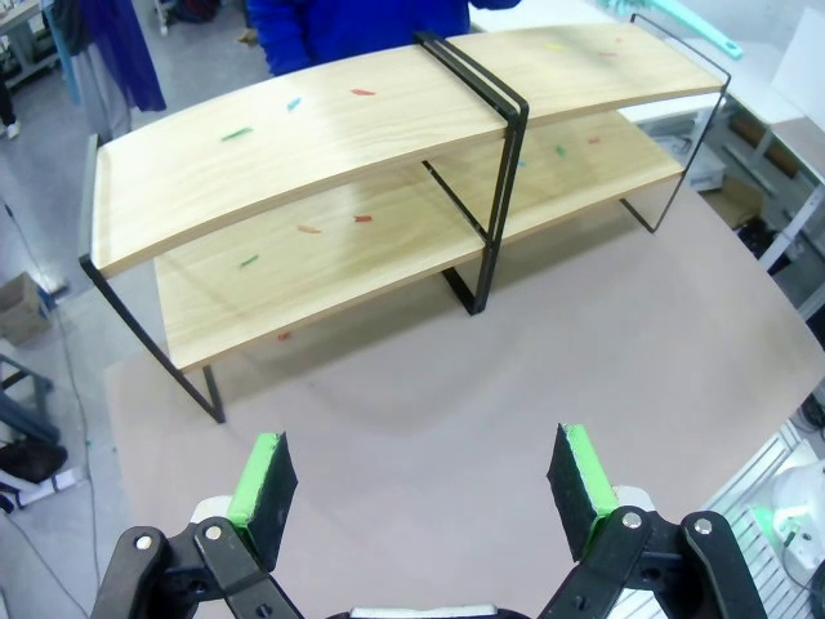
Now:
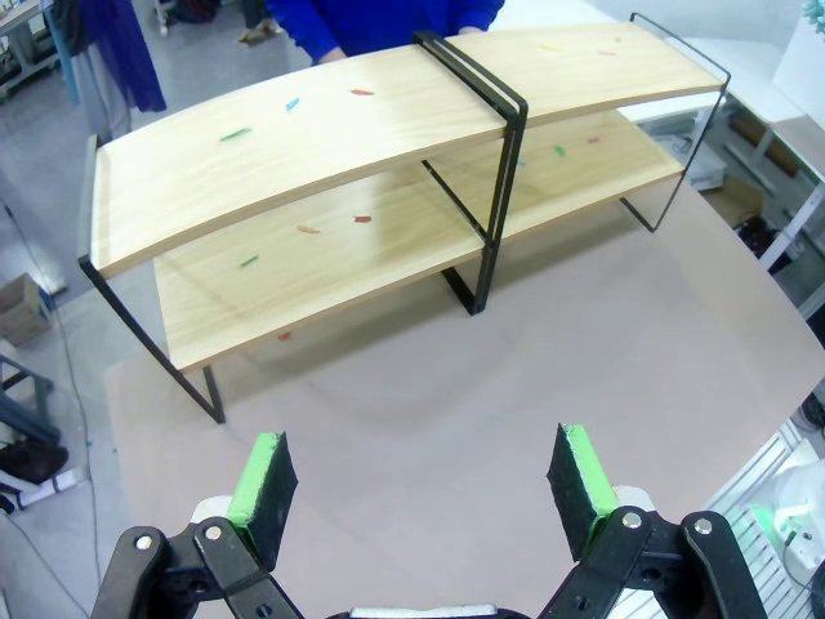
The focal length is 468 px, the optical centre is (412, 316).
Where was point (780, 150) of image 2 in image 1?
[780, 151]
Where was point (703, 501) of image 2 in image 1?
[703, 501]
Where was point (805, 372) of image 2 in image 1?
[805, 373]
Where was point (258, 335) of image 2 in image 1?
[258, 335]
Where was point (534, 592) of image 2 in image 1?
[534, 592]
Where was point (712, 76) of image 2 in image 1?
[712, 77]
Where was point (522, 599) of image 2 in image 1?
[522, 599]
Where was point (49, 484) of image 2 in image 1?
[48, 483]
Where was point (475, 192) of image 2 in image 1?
[475, 193]
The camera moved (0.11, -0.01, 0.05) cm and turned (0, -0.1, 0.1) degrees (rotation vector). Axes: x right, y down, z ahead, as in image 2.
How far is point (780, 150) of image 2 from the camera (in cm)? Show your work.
In image 1: (780, 151)
Lens distortion: too large to triangulate
Depth by eye ~ 233.8 cm
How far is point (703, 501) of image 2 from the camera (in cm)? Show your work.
In image 1: (703, 501)
Lens distortion: too large to triangulate
Depth by eye ~ 54.9 cm
